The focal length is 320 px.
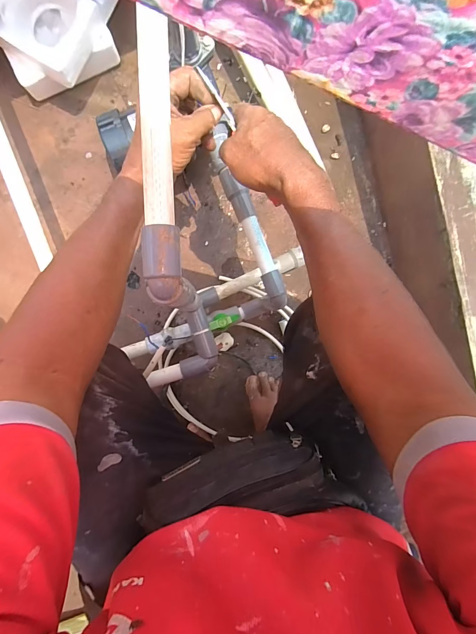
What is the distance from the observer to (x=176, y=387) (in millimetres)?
702

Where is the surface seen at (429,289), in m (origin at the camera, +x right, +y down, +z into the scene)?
(0.361, -0.052, 0.617)

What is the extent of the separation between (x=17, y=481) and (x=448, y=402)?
12.46 inches

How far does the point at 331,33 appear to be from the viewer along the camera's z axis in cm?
13.9

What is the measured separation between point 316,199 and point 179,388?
0.53 meters

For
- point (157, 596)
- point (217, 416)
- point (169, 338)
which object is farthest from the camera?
point (217, 416)

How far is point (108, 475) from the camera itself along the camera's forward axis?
0.34 meters

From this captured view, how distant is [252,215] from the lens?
52.9 cm

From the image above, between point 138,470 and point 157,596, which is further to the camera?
point 138,470

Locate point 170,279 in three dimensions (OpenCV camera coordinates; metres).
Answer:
(-0.051, -0.027, 0.231)

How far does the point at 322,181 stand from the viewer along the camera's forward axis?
1.011ft

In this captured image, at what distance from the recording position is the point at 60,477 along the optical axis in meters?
0.22

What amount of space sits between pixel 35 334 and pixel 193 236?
0.47 m

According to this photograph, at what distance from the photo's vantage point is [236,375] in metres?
0.72

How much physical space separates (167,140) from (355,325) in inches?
8.62

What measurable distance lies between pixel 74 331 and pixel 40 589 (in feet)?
0.62

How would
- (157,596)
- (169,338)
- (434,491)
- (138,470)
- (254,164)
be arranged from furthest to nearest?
1. (169,338)
2. (138,470)
3. (254,164)
4. (434,491)
5. (157,596)

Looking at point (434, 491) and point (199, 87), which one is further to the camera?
point (199, 87)

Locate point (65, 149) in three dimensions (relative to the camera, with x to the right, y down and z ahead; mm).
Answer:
(-378, -363, 670)

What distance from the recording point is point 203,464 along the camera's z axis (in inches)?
13.71

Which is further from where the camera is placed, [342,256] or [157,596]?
[342,256]

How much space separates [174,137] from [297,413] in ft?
1.14

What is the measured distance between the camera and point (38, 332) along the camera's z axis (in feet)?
0.88
